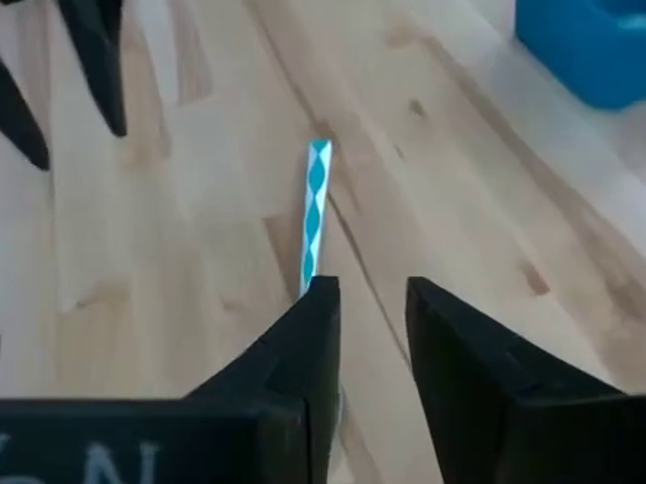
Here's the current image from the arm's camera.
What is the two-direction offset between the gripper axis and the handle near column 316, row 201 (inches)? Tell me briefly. Move 1.0 inches left and 1.5 inches down.
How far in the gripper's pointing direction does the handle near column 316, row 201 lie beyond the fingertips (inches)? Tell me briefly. It's 7.4 inches.
